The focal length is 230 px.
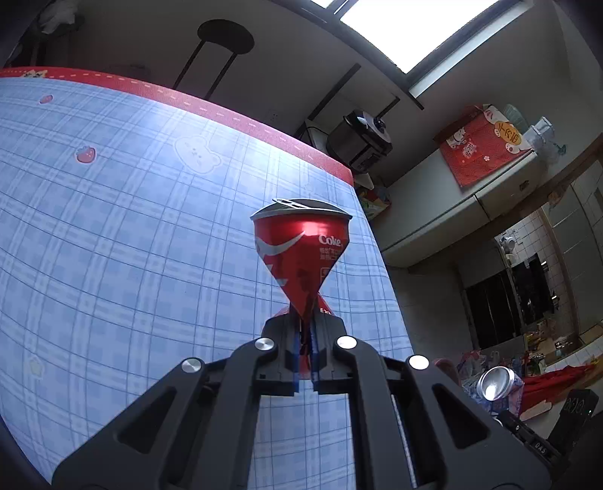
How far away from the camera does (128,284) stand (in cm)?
14.2

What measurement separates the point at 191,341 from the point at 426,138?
1.711 metres

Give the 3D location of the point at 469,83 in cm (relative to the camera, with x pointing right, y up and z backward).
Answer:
(104.8, 98.7, -90.4)

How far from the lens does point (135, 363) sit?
0.119m

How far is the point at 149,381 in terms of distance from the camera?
118 millimetres

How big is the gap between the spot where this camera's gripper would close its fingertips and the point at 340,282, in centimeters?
15.1

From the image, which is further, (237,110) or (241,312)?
(237,110)

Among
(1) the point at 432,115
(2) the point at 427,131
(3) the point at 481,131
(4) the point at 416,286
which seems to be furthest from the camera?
(4) the point at 416,286

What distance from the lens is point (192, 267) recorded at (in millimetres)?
182

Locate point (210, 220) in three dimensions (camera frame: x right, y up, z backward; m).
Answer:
(-0.089, 0.021, -0.214)

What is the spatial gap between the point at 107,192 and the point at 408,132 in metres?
1.589

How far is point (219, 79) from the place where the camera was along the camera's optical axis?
26.32 inches

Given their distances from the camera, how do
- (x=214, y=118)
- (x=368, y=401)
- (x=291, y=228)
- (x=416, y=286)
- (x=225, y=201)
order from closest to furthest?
(x=368, y=401)
(x=291, y=228)
(x=225, y=201)
(x=214, y=118)
(x=416, y=286)

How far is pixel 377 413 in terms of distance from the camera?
0.154 ft

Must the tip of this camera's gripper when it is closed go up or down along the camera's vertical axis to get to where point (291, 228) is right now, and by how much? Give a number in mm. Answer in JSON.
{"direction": "up", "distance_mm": 40}

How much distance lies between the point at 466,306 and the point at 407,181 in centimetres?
216.4

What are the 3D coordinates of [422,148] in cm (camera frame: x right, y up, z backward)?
(86.4, 66.9, -141.3)

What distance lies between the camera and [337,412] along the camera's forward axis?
0.186 metres

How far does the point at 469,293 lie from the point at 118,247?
11.092ft

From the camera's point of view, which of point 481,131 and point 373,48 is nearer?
point 373,48

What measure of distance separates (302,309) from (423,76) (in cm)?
158.8

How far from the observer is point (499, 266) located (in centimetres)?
213.9

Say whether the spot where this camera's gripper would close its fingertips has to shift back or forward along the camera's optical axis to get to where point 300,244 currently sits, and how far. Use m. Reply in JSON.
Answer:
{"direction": "back", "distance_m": 0.039}

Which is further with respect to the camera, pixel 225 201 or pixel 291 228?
pixel 225 201

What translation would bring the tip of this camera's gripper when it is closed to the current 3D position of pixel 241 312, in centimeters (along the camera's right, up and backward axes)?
(-5.2, -2.7, -6.0)

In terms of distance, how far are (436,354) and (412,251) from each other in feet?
3.263

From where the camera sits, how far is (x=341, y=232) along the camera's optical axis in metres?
0.100
